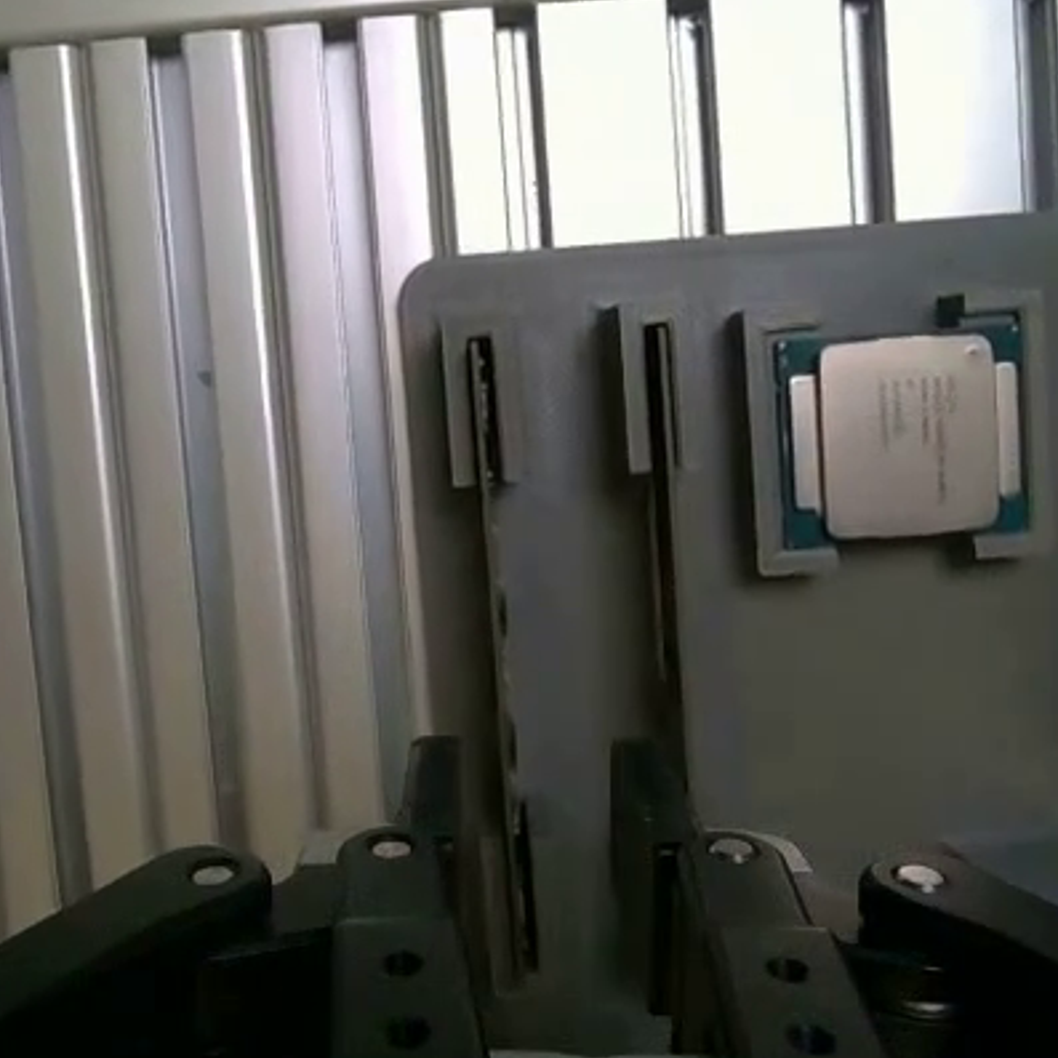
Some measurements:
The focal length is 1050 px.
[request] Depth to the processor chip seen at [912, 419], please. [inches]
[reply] 8.8 inches
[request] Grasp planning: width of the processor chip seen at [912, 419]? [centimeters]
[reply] 3.9 centimeters
